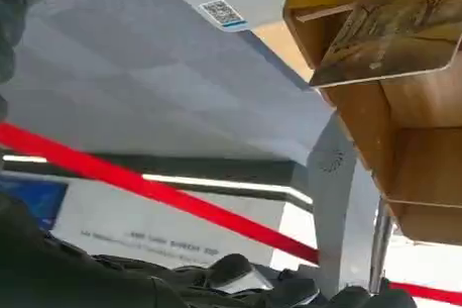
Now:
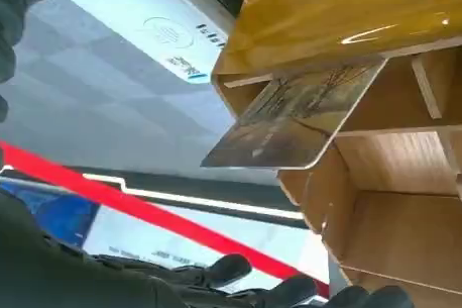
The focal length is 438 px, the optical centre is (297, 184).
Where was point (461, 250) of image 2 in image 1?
out of view
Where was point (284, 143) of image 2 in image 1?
[404, 55]
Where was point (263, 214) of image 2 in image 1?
[241, 188]
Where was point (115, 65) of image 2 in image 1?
[78, 39]
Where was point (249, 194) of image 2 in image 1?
[223, 169]
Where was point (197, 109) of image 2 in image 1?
[167, 83]
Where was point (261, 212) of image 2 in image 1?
[239, 187]
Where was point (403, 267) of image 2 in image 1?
[454, 194]
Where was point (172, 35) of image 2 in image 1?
out of view
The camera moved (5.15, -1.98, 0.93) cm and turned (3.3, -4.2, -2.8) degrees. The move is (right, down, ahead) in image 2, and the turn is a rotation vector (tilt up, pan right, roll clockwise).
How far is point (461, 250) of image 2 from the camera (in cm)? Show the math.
Match in image 1: out of view, so can't triangulate
Estimated depth ≈ 22.3 cm
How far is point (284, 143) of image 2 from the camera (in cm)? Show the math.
Match in image 1: (404, 55)
Lens distortion: small
Without the rotation = (404, 55) rotated by (-3.3, 4.2, 2.8) degrees = (442, 86)
Disparity in x = 442 - 284 = 158 px
Pixels from centre = 442 - 297 = 145 px
Depth = (focal length * move right - pixels from centre * move ahead) / disparity = (438 * 5.15 - 145 * 0.93) / 158 = (2255.7 - 134.85) / 158 = 2120.85 / 158 = 13.4 cm
